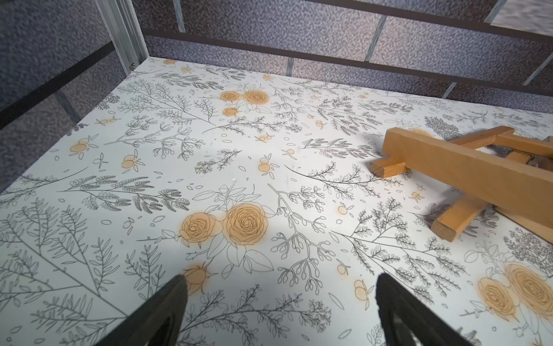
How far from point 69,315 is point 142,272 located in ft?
0.135

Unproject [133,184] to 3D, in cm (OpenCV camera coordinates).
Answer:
(-14.1, 1.1, 18.7)

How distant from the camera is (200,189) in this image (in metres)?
0.193

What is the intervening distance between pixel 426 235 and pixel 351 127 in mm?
161

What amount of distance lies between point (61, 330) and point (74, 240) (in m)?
0.058

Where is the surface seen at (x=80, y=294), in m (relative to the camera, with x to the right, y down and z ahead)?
(-0.134, 0.077, 0.130)

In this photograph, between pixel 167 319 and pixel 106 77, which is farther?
pixel 106 77

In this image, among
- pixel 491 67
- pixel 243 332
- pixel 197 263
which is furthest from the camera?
pixel 491 67

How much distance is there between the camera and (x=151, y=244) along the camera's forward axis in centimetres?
15.6

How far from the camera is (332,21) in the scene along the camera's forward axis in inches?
13.36

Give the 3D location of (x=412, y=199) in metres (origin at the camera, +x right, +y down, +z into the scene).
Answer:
(0.150, 0.029, 0.220)

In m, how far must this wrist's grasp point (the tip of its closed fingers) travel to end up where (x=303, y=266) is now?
0.072

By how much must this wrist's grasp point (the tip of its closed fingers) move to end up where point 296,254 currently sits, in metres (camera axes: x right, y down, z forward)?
(0.015, 0.016, 0.071)

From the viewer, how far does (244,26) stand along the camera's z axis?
13.56 inches

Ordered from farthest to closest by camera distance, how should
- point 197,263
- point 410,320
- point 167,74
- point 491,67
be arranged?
point 491,67 > point 167,74 > point 197,263 > point 410,320

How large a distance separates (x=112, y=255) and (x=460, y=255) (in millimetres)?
304

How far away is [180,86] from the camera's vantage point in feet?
0.991

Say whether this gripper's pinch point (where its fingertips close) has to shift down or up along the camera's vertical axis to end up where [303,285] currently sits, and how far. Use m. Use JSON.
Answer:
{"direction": "down", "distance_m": 0.032}

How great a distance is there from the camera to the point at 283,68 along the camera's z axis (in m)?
0.393

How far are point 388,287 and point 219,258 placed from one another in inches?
4.77

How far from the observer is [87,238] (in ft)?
0.500

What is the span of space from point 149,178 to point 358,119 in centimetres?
29.2

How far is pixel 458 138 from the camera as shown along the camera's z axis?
28.8 cm

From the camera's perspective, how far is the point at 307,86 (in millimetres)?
349

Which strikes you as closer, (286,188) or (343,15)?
(286,188)

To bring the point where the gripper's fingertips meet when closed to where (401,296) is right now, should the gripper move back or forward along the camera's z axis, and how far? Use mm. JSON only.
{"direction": "back", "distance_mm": 21}

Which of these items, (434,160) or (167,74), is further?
(167,74)
